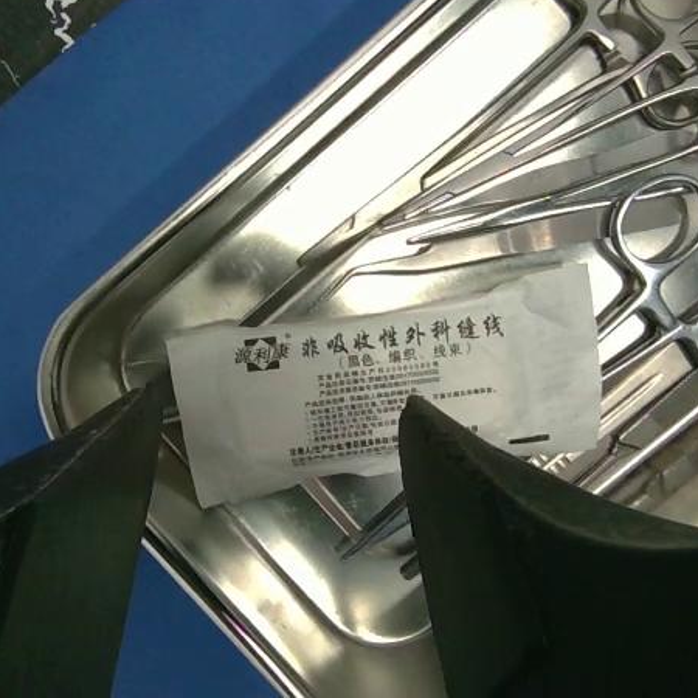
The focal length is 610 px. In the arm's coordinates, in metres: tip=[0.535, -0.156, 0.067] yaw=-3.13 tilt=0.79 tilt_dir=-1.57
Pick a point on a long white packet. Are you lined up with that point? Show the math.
Long white packet: pixel (289, 404)
Where the gripper would land if lowered straight down: (277, 386)
Gap right in the picture ≈ 0.003 m
Gap up in the picture ≈ -0.005 m
Picture right, in the arm's axes = (cos(yaw), sin(yaw)) = (cos(-3.13), sin(-3.13)) = (-1.000, -0.012)
Picture up, in the arm's axes = (-sin(yaw), cos(yaw)) = (0.012, -1.000)
Move = gap right × picture right + gap up × picture up = 0.003 × (-1.000, -0.012) + (-0.005) × (0.012, -1.000) = (-0.003, 0.005) m
New position = tip + move = (0.535, -0.156) + (-0.003, 0.005) = (0.532, -0.151) m
Length of the move = √((-0.003)² + 0.005²) = 0.006 m
Lined up (within 0.02 m)? 0.006 < 0.02, so yes
